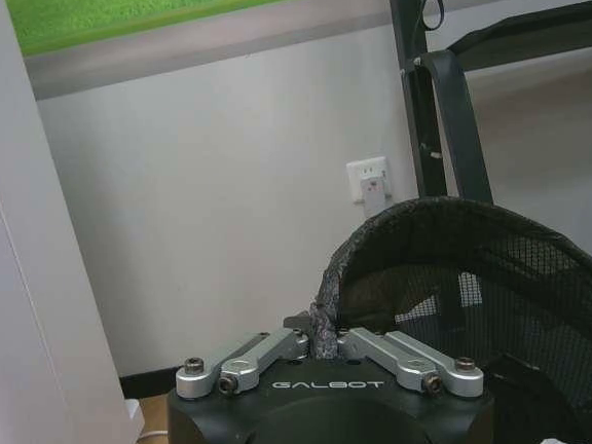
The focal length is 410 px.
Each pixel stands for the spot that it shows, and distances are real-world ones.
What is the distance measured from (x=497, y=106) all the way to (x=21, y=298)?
2.907ft

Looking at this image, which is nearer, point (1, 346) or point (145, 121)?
point (1, 346)

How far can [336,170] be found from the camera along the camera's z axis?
2.789 feet

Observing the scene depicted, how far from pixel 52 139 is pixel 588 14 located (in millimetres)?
931

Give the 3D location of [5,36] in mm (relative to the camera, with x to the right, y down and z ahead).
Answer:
(-395, -252, 550)

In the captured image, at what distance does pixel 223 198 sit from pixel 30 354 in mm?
470

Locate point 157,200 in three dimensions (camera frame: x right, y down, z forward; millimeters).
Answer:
(-292, -44, 853)

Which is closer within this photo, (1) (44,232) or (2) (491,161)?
(1) (44,232)

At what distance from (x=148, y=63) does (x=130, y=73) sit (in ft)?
0.141

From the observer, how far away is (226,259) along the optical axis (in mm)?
876

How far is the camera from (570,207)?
87.3 centimetres

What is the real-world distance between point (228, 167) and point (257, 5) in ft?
1.048

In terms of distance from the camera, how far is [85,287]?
619 millimetres

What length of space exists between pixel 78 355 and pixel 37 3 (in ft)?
2.226

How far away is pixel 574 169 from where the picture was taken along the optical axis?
2.821ft

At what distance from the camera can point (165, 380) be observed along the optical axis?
2.976ft

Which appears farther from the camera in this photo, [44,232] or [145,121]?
[145,121]

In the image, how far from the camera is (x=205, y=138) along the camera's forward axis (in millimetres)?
834

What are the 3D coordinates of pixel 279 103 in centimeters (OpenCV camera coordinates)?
(-3.5, -24.1, 82.6)

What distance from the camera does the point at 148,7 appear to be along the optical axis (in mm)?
791

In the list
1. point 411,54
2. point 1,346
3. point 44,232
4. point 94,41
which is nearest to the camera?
point 1,346

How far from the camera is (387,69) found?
0.821m

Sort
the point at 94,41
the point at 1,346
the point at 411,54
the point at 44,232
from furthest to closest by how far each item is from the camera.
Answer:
the point at 94,41 → the point at 411,54 → the point at 44,232 → the point at 1,346
